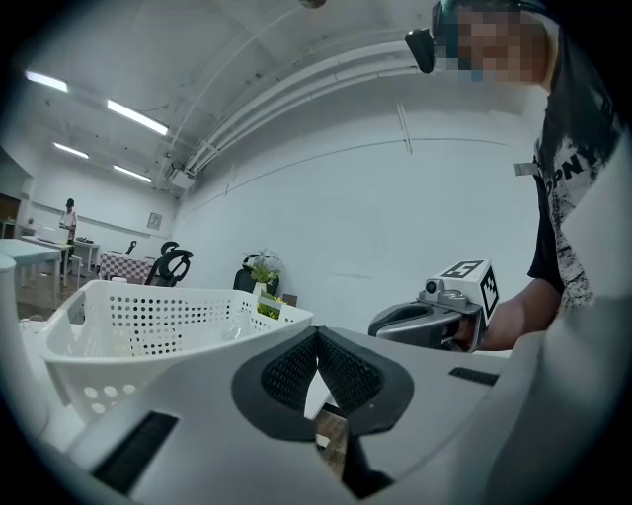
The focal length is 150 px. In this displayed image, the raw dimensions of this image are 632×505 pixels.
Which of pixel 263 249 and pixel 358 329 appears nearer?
pixel 358 329

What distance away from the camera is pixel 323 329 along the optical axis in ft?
0.34

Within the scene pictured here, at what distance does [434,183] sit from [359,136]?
793 millimetres

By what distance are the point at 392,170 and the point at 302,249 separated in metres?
0.93

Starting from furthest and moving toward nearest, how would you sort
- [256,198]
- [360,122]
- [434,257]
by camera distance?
[256,198] > [360,122] > [434,257]

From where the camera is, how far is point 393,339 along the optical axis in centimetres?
12.7

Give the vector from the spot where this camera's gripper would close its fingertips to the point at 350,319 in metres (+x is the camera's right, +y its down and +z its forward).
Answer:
(0.216, 0.378, 0.819)

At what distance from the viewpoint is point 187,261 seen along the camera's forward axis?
643 millimetres

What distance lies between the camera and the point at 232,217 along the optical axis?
1876mm

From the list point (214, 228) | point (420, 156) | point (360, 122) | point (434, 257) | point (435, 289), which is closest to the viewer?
point (435, 289)

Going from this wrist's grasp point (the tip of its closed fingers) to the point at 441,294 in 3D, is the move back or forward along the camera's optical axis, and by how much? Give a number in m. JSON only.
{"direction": "forward", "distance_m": 0.047}

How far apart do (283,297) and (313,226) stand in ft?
2.08

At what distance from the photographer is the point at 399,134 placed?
3.125 ft

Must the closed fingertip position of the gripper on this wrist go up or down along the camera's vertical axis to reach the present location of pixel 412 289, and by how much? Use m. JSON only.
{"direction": "down", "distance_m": 0.157}

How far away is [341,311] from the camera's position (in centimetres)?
96.7

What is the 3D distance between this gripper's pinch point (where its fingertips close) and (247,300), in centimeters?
32.7

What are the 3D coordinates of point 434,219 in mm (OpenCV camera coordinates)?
(740, -216, 776)

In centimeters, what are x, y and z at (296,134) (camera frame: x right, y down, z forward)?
(-24.2, -149.5, 156.4)

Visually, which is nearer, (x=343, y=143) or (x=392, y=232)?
(x=392, y=232)

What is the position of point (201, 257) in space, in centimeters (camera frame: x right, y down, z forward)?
(-198.0, 6.8, 222.4)

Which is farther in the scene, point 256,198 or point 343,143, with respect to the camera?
point 256,198

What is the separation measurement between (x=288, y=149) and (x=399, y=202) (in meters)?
1.44

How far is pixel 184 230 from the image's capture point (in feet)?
10.51

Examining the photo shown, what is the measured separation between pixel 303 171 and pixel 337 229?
75.6 cm

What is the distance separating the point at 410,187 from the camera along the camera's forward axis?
0.88 meters

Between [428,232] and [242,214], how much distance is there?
1.93m

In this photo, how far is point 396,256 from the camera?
33.88 inches
